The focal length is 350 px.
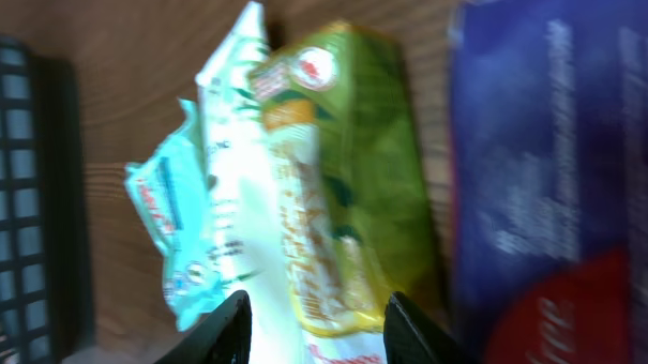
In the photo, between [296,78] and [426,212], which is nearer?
[296,78]

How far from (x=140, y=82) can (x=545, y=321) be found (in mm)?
305

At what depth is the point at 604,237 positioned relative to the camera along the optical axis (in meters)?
0.068

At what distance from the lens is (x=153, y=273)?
0.292 metres

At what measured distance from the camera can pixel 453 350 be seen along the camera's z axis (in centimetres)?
6.3

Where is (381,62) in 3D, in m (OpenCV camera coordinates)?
(0.022, -0.045, 0.132)

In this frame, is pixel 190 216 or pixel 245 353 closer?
pixel 245 353

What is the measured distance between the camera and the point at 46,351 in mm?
334

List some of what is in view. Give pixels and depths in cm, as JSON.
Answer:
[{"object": "green-yellow foil packet", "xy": [341, 173], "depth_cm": 12.3}]

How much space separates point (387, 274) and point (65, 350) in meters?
0.404

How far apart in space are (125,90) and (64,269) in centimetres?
20.1

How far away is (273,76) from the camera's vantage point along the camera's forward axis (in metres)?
0.128

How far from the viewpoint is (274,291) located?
0.149m

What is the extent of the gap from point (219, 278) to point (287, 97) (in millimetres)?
118

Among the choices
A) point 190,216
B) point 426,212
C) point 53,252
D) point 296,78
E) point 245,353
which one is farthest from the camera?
point 53,252

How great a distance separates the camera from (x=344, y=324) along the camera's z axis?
118 millimetres

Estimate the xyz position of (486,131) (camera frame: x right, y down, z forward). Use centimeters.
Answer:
(3.8, -1.2, 8.1)

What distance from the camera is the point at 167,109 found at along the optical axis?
10.18 inches
